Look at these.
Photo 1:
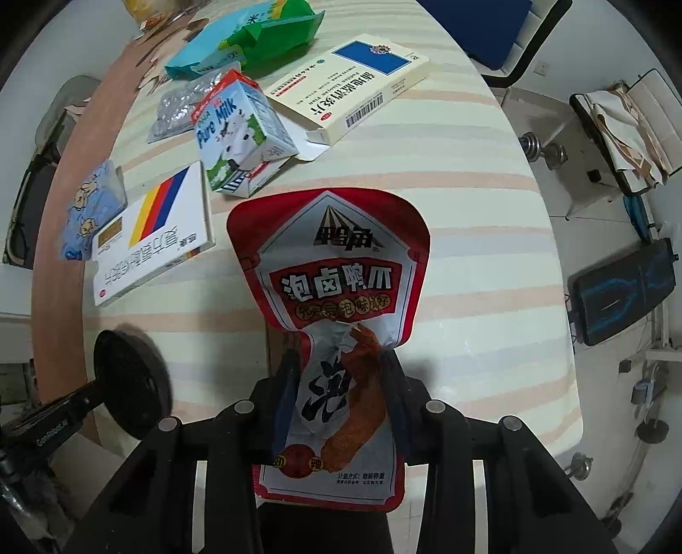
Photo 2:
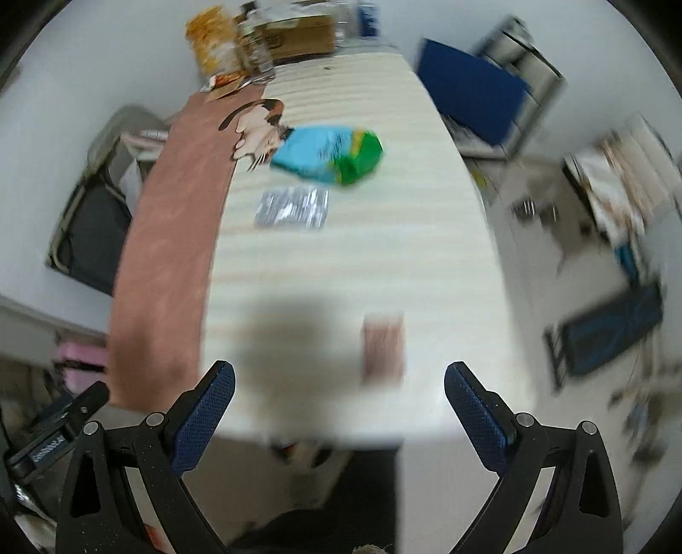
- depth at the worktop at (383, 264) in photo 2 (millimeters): 332
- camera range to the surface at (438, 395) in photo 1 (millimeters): 130
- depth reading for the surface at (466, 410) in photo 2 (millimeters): 89
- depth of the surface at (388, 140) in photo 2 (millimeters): 398
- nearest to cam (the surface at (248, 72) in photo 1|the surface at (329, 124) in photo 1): surface at (329, 124) in photo 1
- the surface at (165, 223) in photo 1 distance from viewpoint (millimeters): 151
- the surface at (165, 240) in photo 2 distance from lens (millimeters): 397
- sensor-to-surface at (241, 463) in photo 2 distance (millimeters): 885
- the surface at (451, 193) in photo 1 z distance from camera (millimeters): 142
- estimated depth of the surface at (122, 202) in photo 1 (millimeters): 165
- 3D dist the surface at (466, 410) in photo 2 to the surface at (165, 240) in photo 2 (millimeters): 494
